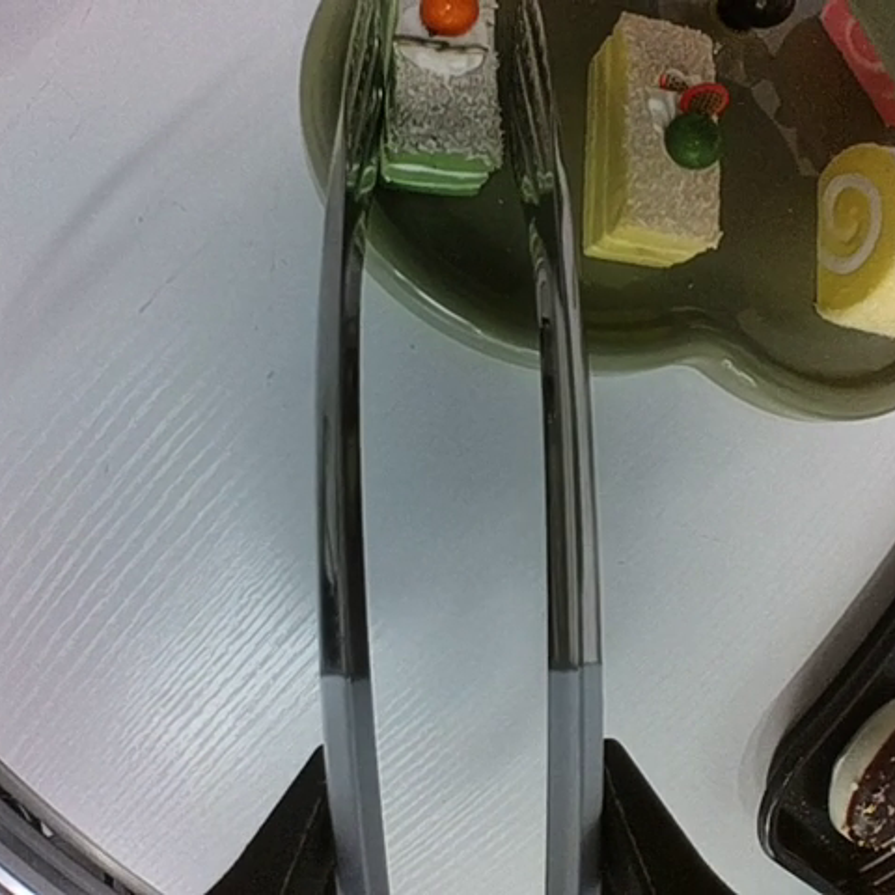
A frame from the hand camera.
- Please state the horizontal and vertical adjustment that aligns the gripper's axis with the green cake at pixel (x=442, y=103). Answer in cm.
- 0.5 cm left and 10.0 cm up
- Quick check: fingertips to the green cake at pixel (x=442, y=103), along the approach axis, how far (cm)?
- approximately 8.8 cm
